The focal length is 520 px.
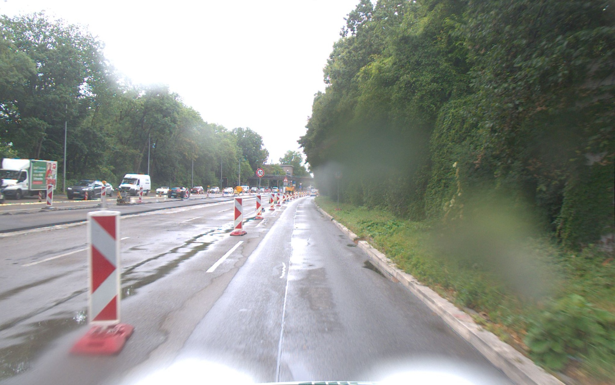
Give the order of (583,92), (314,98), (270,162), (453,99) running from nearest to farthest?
(583,92), (453,99), (270,162), (314,98)

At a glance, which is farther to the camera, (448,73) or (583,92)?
(448,73)

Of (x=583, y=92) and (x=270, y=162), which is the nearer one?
(x=583, y=92)

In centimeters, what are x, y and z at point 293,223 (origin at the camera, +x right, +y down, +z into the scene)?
(-87, 154, 2434)

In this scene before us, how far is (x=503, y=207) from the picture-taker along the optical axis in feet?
50.5

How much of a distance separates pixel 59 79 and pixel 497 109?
158 ft

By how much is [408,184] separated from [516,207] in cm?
629

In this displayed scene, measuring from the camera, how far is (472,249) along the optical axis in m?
10.8

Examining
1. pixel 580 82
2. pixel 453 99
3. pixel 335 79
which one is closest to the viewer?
pixel 580 82

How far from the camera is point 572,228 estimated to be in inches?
480

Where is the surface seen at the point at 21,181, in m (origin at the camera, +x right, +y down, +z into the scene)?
(-21.47, -0.58, 38.13)

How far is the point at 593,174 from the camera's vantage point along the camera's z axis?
39.7 feet

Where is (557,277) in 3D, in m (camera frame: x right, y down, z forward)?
(3.76, 1.29, 7.96)

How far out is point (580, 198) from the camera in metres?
12.2

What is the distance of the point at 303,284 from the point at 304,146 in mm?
55602

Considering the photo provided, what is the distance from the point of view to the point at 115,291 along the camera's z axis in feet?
17.0

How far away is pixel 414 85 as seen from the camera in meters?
20.2

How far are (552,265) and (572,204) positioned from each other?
4.42 m

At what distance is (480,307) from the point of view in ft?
21.3

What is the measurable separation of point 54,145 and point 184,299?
5174 centimetres

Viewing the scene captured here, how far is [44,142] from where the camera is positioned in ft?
148

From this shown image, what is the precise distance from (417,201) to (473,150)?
7.00 m

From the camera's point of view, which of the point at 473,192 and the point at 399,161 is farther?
the point at 399,161
